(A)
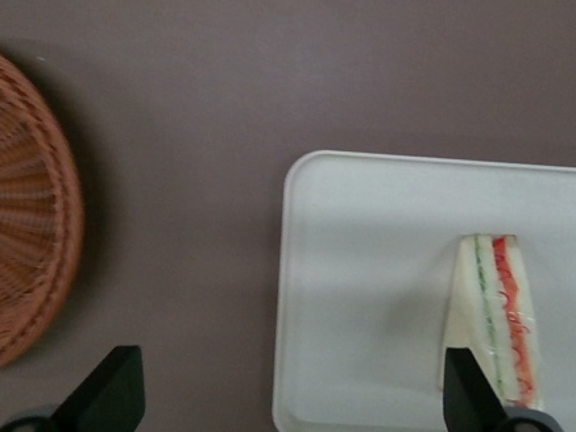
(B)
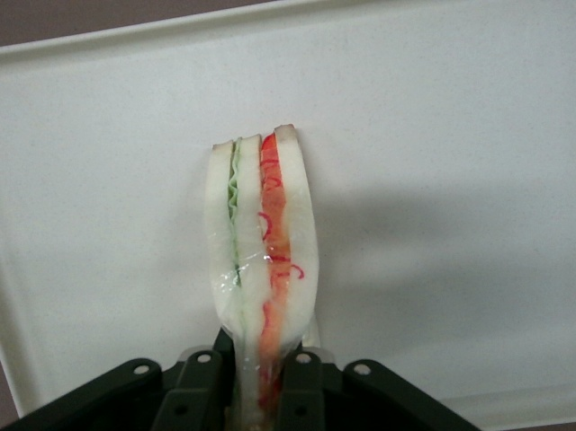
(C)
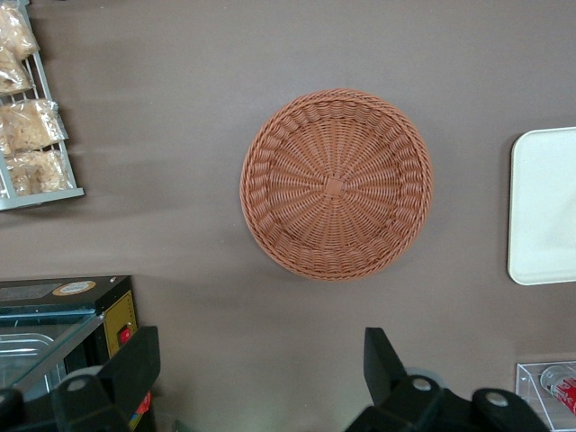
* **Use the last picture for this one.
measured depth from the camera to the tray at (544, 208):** 59 cm
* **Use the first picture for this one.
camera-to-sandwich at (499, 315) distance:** 38 cm
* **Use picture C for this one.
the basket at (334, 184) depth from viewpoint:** 57 cm
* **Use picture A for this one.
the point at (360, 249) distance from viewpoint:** 44 cm
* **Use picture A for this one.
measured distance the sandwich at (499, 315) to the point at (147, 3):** 38 cm
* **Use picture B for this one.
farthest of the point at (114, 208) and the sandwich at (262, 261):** the point at (114, 208)
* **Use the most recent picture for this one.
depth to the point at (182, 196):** 59 cm
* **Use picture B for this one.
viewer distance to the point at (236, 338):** 13 cm
